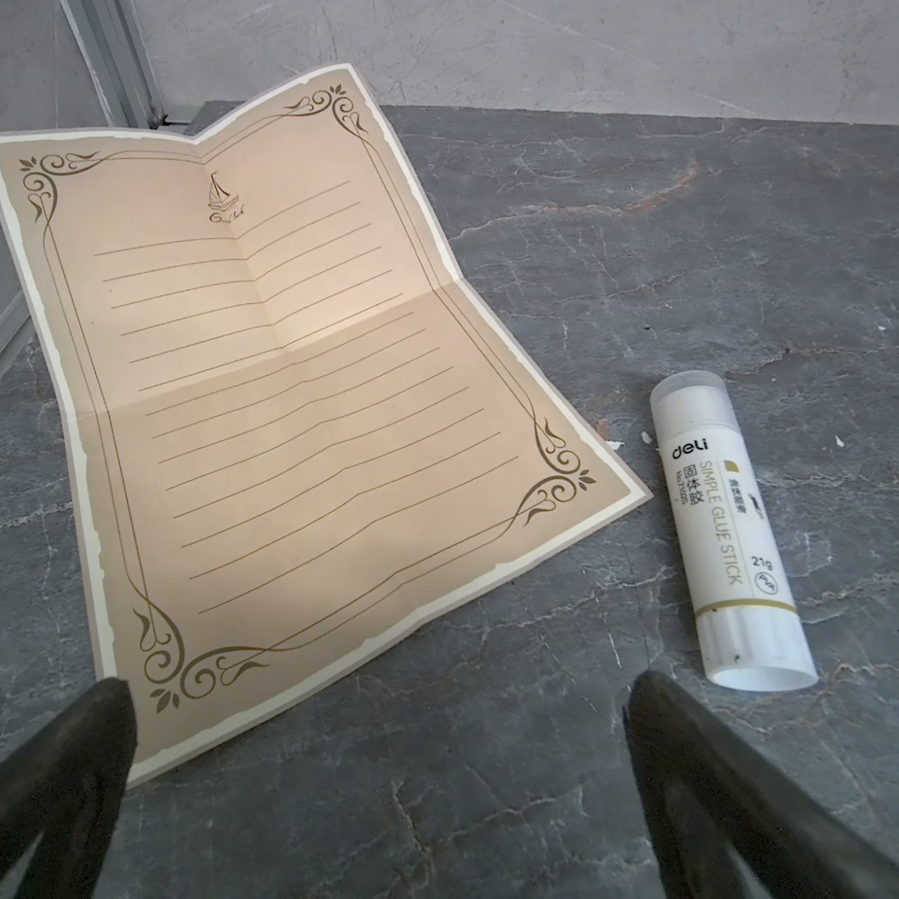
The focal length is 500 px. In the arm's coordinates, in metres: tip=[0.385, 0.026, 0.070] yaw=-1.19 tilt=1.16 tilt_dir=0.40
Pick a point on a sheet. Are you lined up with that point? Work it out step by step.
Sheet: at (334, 460)
Spot straight below the gripper: (384, 767)
Gap right in the picture ≈ -0.017 m
Gap up in the picture ≈ 0.094 m
Picture right, in the arm's axes = (cos(yaw), sin(yaw)) = (cos(-1.19), sin(-1.19)) = (0.372, -0.928)
Picture up, in the arm's axes = (-sin(yaw), cos(yaw)) = (0.928, 0.372)
Move = gap right × picture right + gap up × picture up = -0.017 × (0.372, -0.928) + 0.094 × (0.928, 0.372) = (0.081, 0.051) m
Goal = tip + move = (0.385, 0.026) + (0.081, 0.051) = (0.466, 0.077) m
Distance to move = √(0.081² + 0.051²) = 0.096 m
Lined up (within 0.02 m)? 0.096 ≥ 0.02, so no
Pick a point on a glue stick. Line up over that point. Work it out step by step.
Glue stick: at (749, 625)
Spot straight below the gripper: (384, 767)
Gap right in the picture ≈ 0.100 m
Gap up in the picture ≈ 0.026 m
Picture right, in the arm's axes = (cos(yaw), sin(yaw)) = (cos(-1.19), sin(-1.19)) = (0.372, -0.928)
Picture up, in the arm's axes = (-sin(yaw), cos(yaw)) = (0.928, 0.372)
Move = gap right × picture right + gap up × picture up = 0.100 × (0.372, -0.928) + 0.026 × (0.928, 0.372) = (0.061, -0.083) m
Goal = tip + move = (0.385, 0.026) + (0.061, -0.083) = (0.446, -0.057) m
Distance to move = √(0.061² + (-0.083)²) = 0.103 m
Already lined up (within 0.02 m)? 0.103 ≥ 0.02, so no
